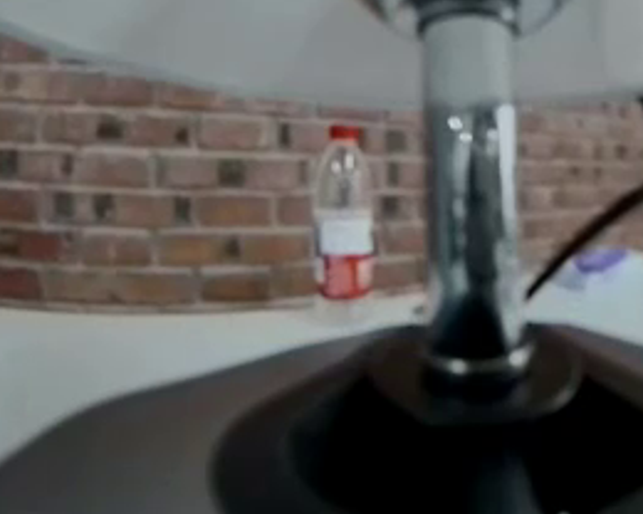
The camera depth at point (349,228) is 0.414 meters.
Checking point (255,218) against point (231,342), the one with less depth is point (231,342).
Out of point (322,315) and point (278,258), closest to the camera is point (322,315).
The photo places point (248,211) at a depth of 0.615 meters.
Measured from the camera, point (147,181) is 0.583 meters away.
